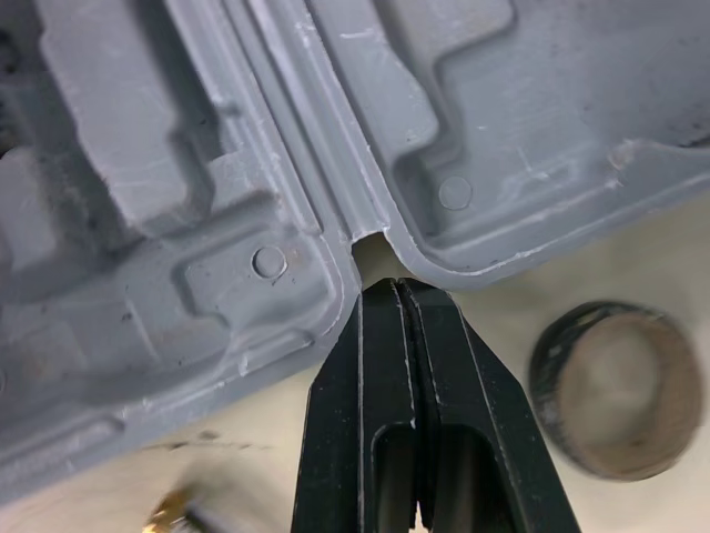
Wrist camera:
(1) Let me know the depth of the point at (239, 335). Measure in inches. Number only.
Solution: 3.9
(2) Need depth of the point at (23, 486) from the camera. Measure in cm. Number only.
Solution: 9.1
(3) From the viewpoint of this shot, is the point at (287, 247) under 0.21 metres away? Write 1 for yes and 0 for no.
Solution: 1
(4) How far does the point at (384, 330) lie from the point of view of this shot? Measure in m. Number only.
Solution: 0.074
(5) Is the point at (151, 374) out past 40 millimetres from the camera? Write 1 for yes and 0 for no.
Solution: 1
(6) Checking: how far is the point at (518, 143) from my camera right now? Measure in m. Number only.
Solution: 0.103
